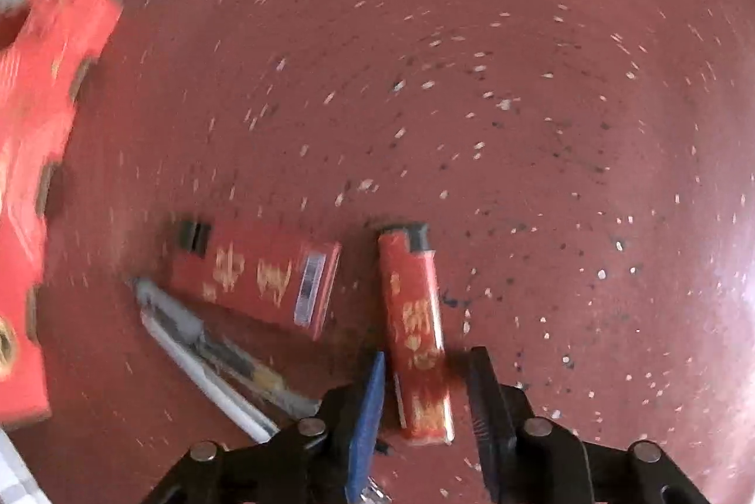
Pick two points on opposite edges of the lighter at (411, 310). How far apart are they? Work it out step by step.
Actual size ~ 9.7 cm
Edges: (401, 225), (427, 445)
Size in the image = sqrt((427 - 401)**2 + (445 - 225)**2) = 222 px
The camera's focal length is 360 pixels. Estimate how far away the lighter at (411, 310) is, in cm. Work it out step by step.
Depth = focal length * actual size / size in the image = 360 * 9.7 / 222 = 15.7 cm
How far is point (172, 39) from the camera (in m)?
0.178
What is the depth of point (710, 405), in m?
0.156
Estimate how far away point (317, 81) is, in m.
0.172
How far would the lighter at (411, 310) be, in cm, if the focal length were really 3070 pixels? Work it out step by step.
Depth = focal length * actual size / size in the image = 3070 * 9.7 / 222 = 134.1 cm
